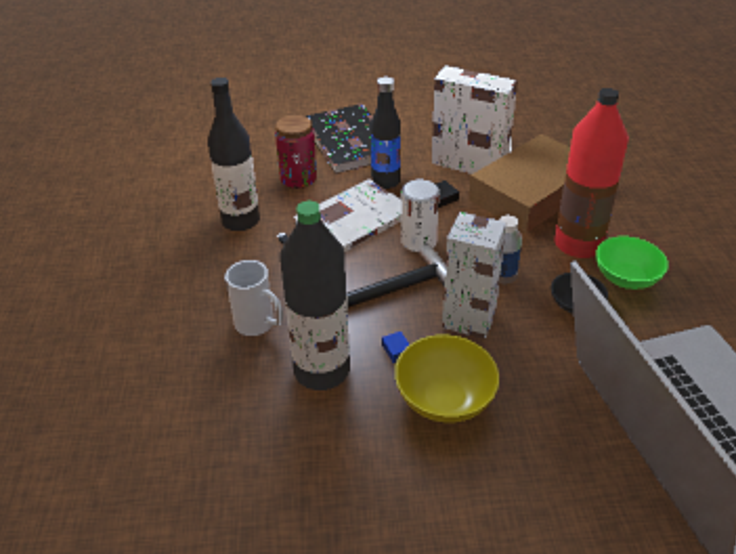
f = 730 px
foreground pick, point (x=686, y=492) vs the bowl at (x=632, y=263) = point (x=686, y=492)
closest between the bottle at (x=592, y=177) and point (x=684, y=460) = point (x=684, y=460)
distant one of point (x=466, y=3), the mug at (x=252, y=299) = point (x=466, y=3)
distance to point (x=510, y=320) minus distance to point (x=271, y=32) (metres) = -0.86
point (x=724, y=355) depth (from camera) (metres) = 1.14
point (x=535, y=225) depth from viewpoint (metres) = 1.40
